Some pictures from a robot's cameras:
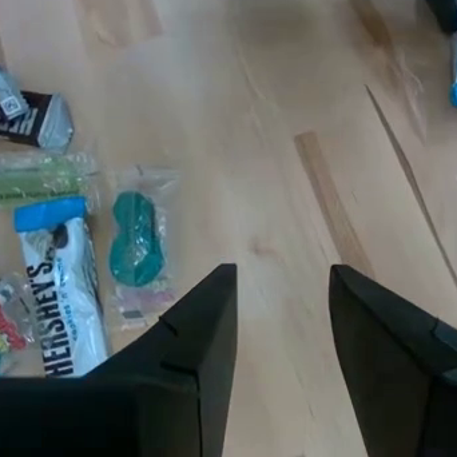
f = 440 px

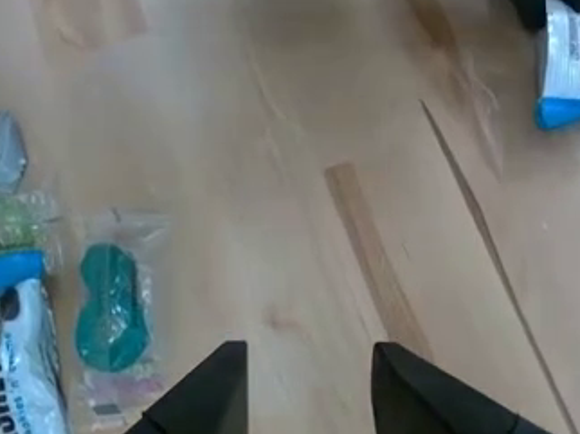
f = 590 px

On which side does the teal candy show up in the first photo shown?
Left
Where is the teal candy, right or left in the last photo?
Left
